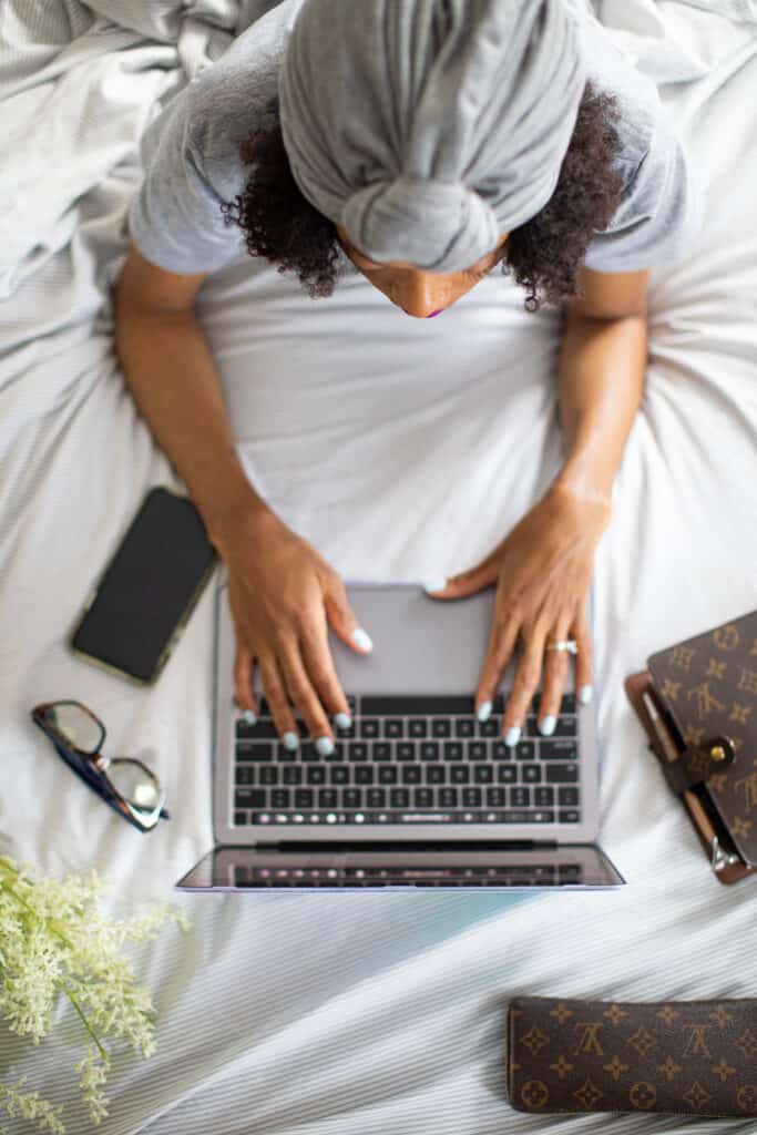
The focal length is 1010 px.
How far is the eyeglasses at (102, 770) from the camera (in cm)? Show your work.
Opposite edges: (43, 704), (162, 821)
True size across the view: about 17.4 cm
Size in the image = sqrt((162 - 43)^2 + (821 - 704)^2) = 167 px
Depth = focal length * true size / size in the image = 1010 * 17.4 / 167 = 105.2 cm
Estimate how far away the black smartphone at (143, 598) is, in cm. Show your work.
Opposite edges: (193, 504), (105, 667)
True size across the view: about 20.2 cm
Size in the image = sqrt((193 - 105)^2 + (667 - 504)^2) = 185 px
Depth = focal length * true size / size in the image = 1010 * 20.2 / 185 = 110.3 cm
